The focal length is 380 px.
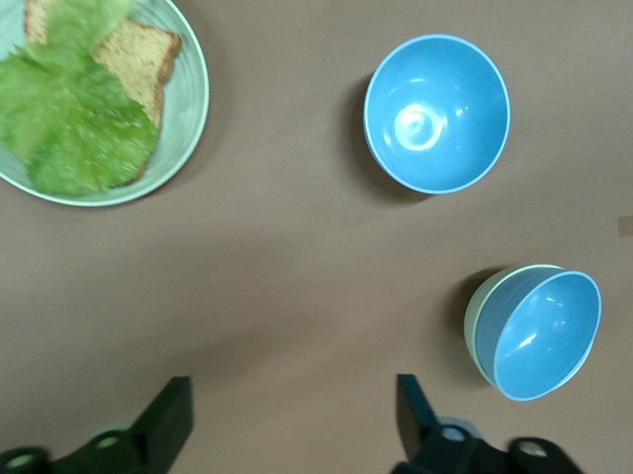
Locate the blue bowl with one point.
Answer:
[546,335]

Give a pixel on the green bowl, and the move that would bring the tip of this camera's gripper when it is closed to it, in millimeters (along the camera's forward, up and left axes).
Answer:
[470, 323], offset (208, -18, -157)

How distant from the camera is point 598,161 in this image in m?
0.419

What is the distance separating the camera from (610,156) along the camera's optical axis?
42.1cm

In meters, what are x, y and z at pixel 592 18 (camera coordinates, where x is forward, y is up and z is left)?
(0.398, 0.233, -0.286)

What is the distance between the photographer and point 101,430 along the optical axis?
36.8 centimetres

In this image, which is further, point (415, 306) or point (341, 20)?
point (415, 306)

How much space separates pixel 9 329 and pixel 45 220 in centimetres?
10.5

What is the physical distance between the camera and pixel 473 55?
333 millimetres

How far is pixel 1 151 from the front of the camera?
0.310 m

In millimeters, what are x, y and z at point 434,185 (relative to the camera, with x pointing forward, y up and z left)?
(349, 51, -105)

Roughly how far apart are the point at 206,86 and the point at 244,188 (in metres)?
0.094

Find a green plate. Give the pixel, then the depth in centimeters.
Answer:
(189, 98), 33.4 centimeters

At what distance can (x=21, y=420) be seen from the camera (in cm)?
35.5

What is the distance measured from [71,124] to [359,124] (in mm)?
246

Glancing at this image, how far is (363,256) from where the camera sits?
390 mm

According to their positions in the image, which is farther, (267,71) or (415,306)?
(415,306)

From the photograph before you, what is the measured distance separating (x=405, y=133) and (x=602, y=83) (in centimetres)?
23.4

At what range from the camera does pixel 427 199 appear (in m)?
0.393

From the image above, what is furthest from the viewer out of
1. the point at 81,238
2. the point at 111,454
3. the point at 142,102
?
the point at 81,238
